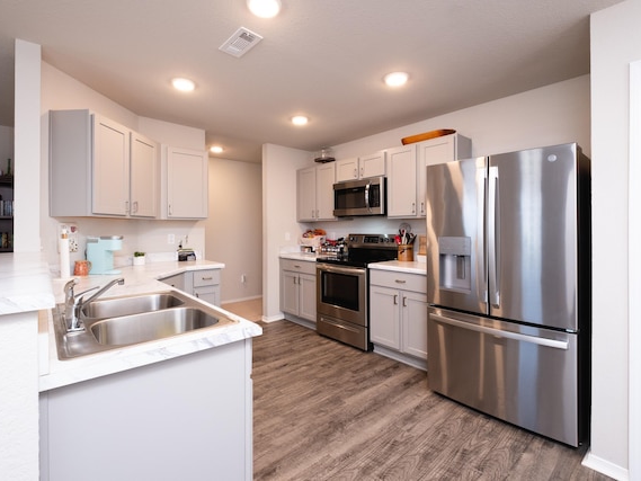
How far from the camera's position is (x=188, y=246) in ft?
12.6

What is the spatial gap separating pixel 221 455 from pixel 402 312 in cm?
219

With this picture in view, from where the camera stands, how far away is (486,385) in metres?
2.23

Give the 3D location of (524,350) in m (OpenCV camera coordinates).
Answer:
(1.24, 0.67, 2.06)

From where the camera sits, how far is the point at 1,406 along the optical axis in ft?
2.22

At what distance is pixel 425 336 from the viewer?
2864 millimetres

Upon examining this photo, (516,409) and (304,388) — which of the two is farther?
(304,388)

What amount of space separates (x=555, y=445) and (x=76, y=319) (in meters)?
2.58

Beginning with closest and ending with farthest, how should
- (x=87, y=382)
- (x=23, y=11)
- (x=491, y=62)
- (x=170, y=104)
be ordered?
(x=87, y=382) → (x=23, y=11) → (x=491, y=62) → (x=170, y=104)

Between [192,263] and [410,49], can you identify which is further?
[192,263]

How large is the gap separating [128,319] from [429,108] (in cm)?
311

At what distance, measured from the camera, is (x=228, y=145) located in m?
4.58

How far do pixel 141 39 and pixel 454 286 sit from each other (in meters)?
2.62

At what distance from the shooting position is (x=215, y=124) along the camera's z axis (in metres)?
3.63

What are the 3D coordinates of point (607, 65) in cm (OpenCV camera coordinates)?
(148, -90, 176)

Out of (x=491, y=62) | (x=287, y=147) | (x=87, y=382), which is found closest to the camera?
(x=87, y=382)

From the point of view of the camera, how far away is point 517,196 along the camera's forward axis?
206 cm

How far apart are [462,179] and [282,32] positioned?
150 cm

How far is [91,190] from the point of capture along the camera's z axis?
2344 mm

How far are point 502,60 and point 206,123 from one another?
9.25 ft

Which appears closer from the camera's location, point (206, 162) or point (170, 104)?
point (170, 104)

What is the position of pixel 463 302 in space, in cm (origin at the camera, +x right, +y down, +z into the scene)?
(98, 43, 231)

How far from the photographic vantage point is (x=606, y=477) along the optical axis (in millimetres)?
1730
